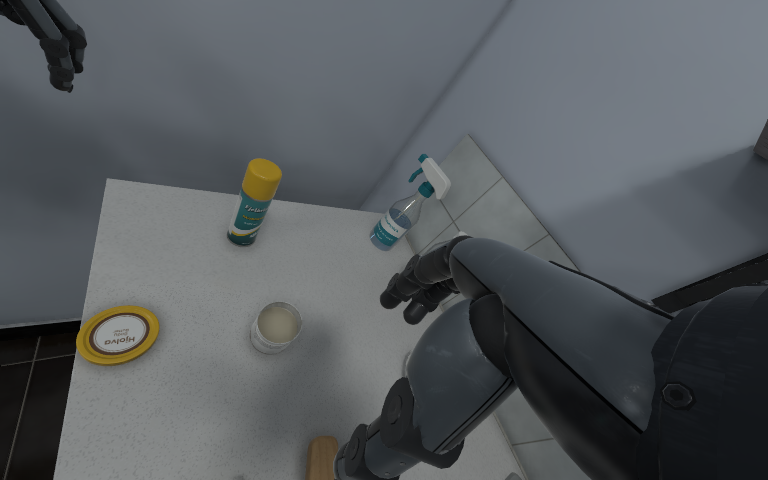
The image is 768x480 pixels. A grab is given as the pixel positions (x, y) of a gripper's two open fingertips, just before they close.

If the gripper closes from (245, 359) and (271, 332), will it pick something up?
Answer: Yes

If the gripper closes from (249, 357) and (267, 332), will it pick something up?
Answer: Yes

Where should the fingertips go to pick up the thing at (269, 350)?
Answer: [[238, 327], [284, 362]]

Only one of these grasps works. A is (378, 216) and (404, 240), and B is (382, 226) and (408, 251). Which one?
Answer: A

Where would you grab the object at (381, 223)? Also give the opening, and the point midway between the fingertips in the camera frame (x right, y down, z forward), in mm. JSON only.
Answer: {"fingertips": [[380, 214], [402, 241]], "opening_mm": 86, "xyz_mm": [18, -29, 652]}

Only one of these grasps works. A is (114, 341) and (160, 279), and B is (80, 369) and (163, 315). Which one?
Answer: B

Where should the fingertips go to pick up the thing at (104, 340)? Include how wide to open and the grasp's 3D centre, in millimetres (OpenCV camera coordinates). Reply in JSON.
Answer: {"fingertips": [[63, 350], [169, 323]], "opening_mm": 90, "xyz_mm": [-312, 114, 321]}

